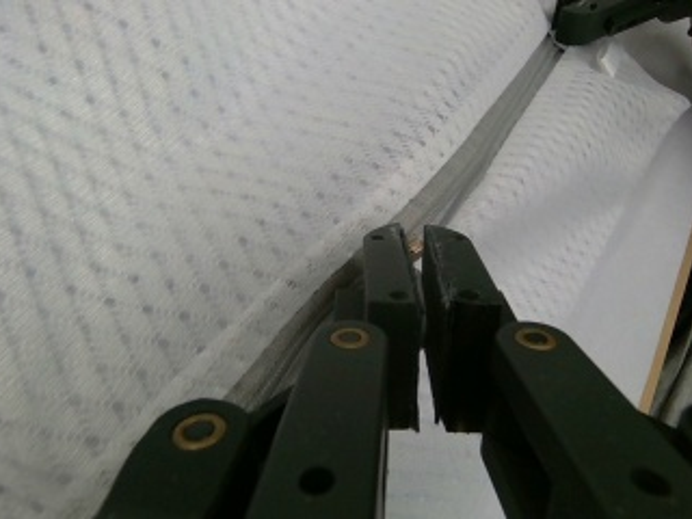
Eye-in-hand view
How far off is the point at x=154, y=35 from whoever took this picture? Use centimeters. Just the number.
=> 12.3
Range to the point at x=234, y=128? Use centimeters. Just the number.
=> 12.8
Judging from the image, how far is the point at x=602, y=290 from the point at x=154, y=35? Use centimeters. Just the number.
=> 18.8
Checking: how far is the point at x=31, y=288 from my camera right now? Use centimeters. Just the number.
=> 10.1
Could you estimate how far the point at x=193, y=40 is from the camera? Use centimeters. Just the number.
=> 12.8
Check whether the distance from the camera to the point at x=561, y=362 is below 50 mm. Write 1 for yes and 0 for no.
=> 0
